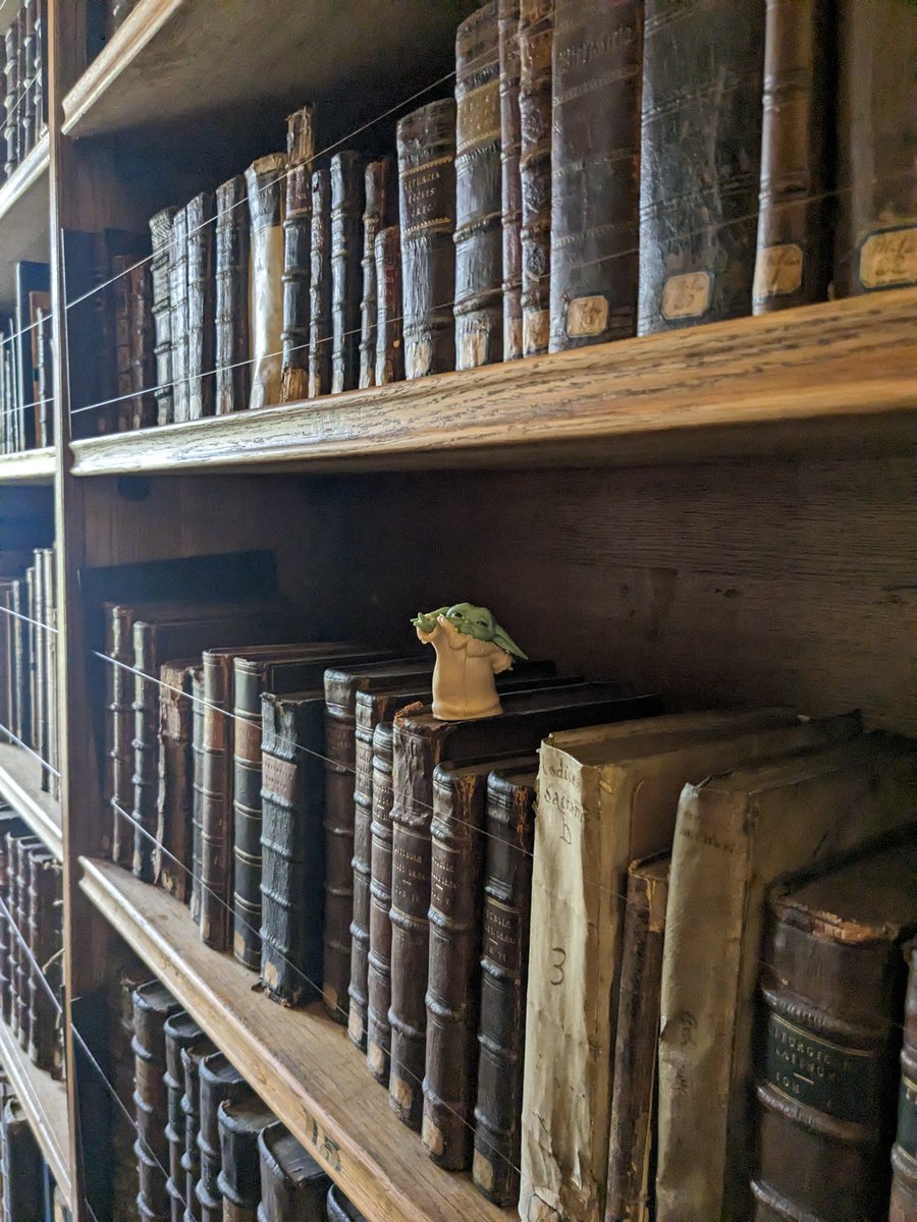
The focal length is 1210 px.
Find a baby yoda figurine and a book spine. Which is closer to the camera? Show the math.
Baby yoda figurine: pixel (466, 660), depth ≈ 59.0 cm
Book spine: pixel (298, 258), depth ≈ 66.7 cm
Comparison: 59.0 < 66.7
Closer to the camera: baby yoda figurine
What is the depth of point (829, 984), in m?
0.42
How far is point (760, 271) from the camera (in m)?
0.42
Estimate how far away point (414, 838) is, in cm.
56.9
